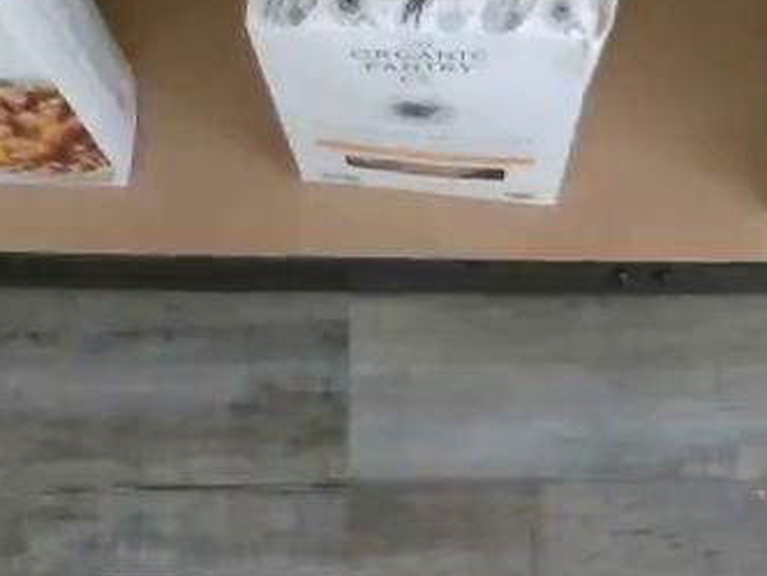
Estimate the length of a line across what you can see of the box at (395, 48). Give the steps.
True size ≈ 12.1 cm
Opposite edges: (255, 48), (601, 48)
Size in pixels = 601 - 255 = 346 px
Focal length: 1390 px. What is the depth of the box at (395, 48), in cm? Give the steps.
Distance = focal length * true size / size in pixels = 1390 * 12.1 / 346 = 48.6 cm
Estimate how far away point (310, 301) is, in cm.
72.8
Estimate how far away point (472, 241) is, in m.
0.647
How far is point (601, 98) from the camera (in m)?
0.647
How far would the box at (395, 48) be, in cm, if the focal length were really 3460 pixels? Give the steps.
Distance = focal length * true size / size in pixels = 3460 * 12.1 / 346 = 121.0 cm
